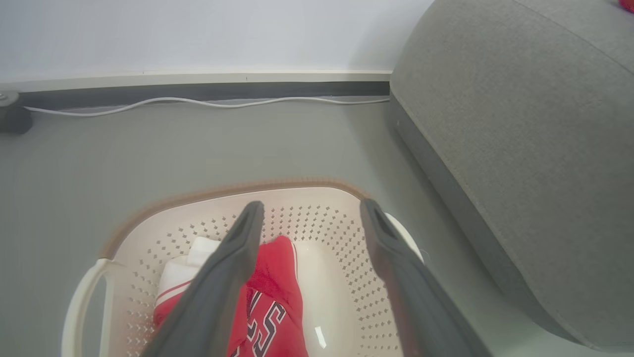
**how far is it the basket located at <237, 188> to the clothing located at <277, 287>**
16.1 cm.

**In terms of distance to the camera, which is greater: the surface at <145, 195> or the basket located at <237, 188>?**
The surface at <145, 195>.

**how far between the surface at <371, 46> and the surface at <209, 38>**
38.3 cm.

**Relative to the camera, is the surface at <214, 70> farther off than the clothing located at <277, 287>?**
Yes.

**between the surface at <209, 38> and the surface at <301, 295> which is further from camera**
The surface at <209, 38>.

